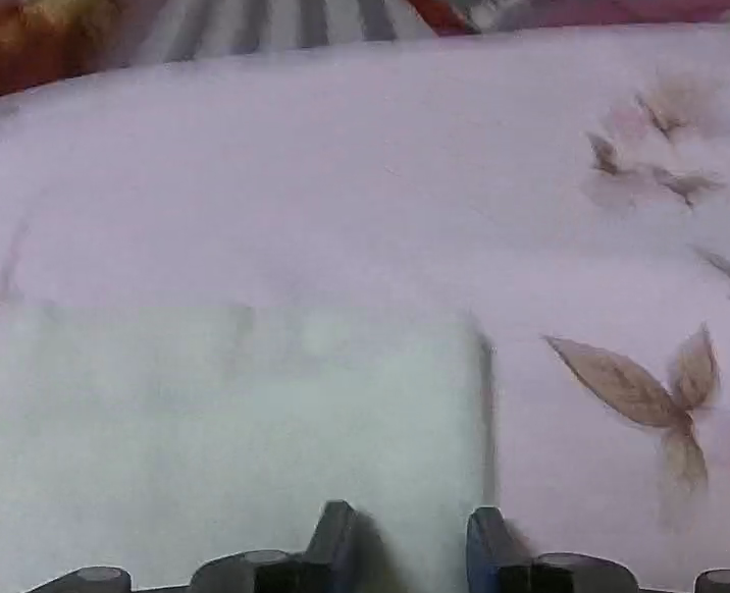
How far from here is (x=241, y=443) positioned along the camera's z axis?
0.513 feet

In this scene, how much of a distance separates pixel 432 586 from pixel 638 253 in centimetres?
14.2

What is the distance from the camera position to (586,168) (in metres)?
0.268

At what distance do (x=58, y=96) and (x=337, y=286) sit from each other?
0.213 meters

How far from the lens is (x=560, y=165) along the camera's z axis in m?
0.270

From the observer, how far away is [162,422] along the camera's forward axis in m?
0.177

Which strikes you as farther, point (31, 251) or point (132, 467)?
point (31, 251)

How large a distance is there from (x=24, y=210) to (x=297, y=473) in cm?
17.7

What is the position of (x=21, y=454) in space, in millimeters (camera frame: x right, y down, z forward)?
(-85, 38, 172)

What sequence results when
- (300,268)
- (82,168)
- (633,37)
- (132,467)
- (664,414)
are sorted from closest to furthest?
(132,467)
(664,414)
(300,268)
(82,168)
(633,37)

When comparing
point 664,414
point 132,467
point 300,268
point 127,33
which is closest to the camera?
point 132,467

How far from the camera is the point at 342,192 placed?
263mm

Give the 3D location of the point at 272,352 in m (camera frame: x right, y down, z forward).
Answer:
(-0.024, 0.014, 0.197)

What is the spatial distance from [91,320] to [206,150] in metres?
0.102

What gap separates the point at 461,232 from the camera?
0.799ft

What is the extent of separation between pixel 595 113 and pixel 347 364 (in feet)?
0.575

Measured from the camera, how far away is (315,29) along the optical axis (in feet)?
3.741

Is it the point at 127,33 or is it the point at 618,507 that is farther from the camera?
the point at 127,33

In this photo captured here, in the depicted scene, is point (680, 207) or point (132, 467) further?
point (680, 207)

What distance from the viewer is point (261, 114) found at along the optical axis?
308mm

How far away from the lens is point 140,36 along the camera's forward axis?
48.11 inches

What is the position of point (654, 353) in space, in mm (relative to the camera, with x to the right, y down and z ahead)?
(80, 15, 200)

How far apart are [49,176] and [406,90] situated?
0.501 ft
